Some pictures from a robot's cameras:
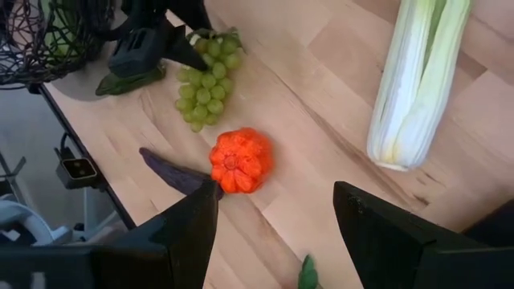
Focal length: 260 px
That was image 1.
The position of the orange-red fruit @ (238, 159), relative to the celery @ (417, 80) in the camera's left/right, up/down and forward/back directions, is 16.1 cm to the left, 7.2 cm down and 6.1 cm forward.
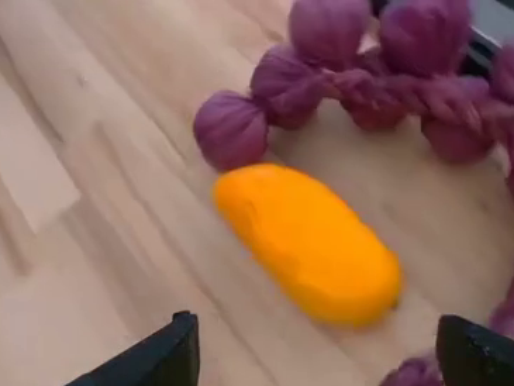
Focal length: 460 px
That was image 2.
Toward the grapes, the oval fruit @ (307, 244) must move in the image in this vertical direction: up.
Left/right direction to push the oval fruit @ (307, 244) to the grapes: right.
